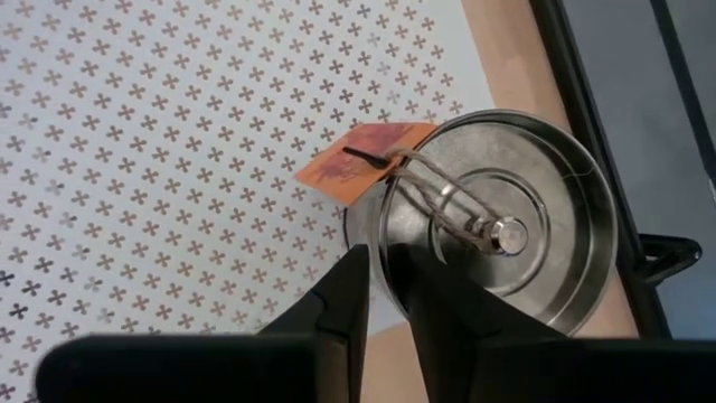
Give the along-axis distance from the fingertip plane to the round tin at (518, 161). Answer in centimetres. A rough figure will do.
Approximately 2cm
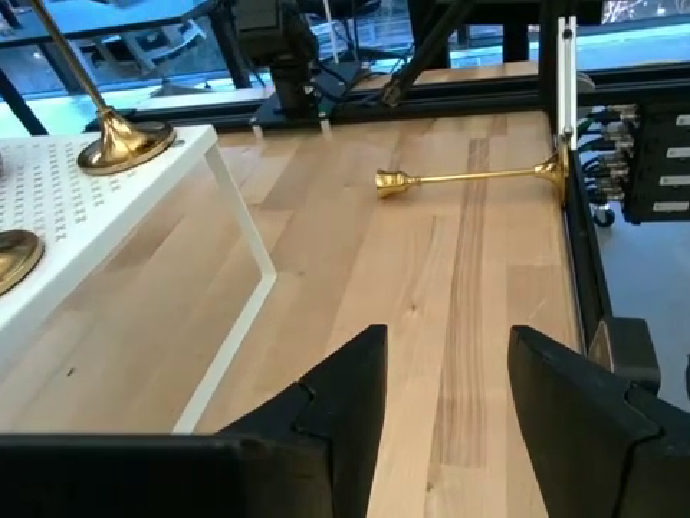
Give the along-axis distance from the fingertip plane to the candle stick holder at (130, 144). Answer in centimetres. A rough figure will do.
Approximately 22cm
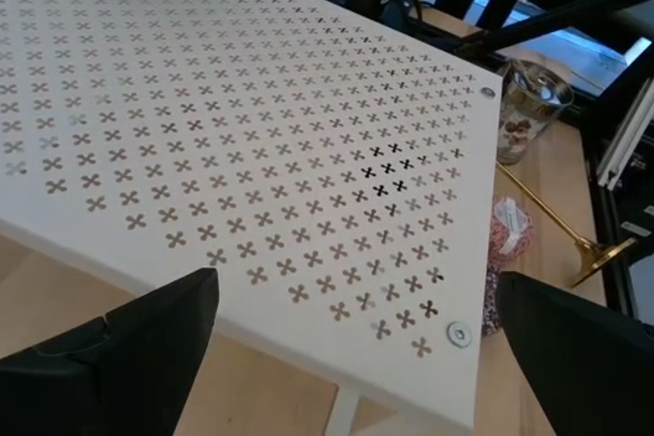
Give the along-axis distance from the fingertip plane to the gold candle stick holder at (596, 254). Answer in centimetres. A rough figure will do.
Approximately 23cm
